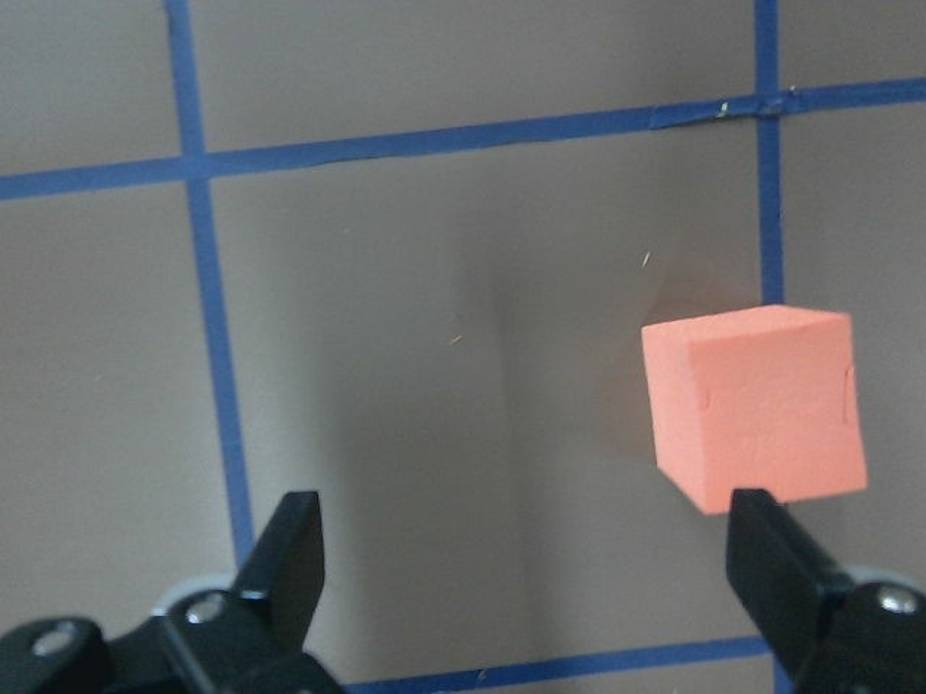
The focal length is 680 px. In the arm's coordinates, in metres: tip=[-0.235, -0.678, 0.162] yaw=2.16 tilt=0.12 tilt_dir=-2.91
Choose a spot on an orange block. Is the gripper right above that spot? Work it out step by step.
Orange block: pixel (754, 405)
Going straight down, the gripper lands at: (494, 403)
Error right in the picture ≈ 0.088 m
Error up in the picture ≈ 0.008 m
Picture right, in the arm's axes = (cos(yaw), sin(yaw)) = (cos(2.16), sin(2.16)) = (-0.556, 0.831)
Picture up, in the arm's axes = (-sin(yaw), cos(yaw)) = (-0.831, -0.556)
Move = error right × picture right + error up × picture up = 0.088 × (-0.556, 0.831) + 0.008 × (-0.831, -0.556) = (-0.056, 0.069) m
Target = tip + move = (-0.235, -0.678) + (-0.056, 0.069) = (-0.291, -0.609) m
Length of the move = √((-0.056)² + 0.069²) = 0.089 m
Lined up (within 0.02 m)? 0.089 ≥ 0.02, so no
